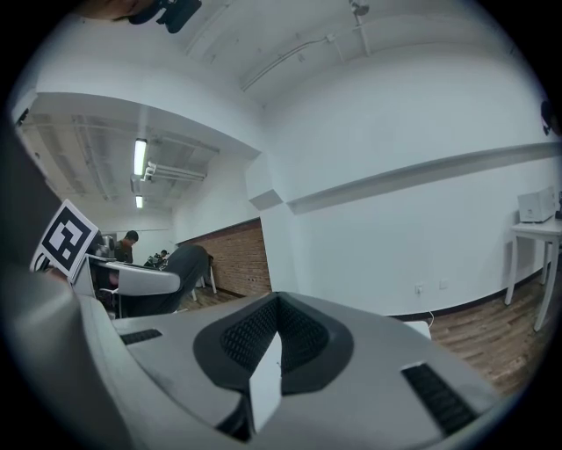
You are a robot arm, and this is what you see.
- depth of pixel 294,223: 134 cm
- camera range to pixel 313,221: 126 cm
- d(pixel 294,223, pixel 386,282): 101 cm
